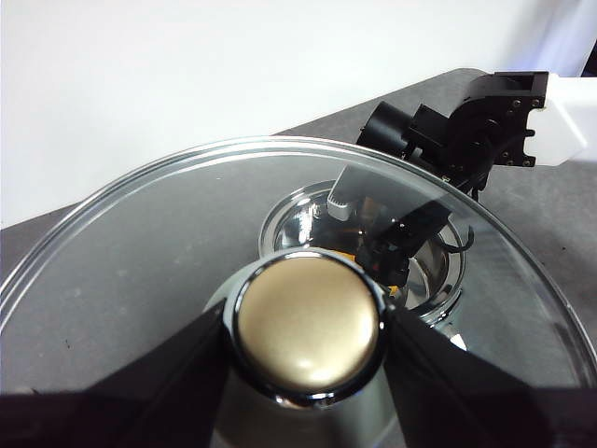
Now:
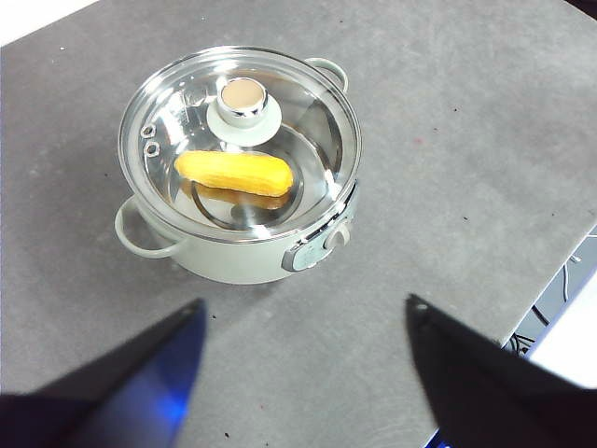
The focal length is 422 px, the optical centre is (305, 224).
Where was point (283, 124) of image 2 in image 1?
hidden
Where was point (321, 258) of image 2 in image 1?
hidden
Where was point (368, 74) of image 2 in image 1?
hidden
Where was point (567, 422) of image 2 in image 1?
on the gripper
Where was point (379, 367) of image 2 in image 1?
out of view
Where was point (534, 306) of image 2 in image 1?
out of view
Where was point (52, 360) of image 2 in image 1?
hidden
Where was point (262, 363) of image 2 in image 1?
out of view
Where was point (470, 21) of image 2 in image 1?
[574, 173]
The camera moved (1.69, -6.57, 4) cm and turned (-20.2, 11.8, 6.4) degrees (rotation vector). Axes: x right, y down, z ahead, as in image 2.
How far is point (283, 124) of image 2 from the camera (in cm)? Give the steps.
Same point in image 1: hidden, so can't triangulate
Estimated depth: about 52.3 cm
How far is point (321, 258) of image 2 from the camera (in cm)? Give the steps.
Same point in image 1: hidden, so can't triangulate
Estimated depth: about 45.8 cm
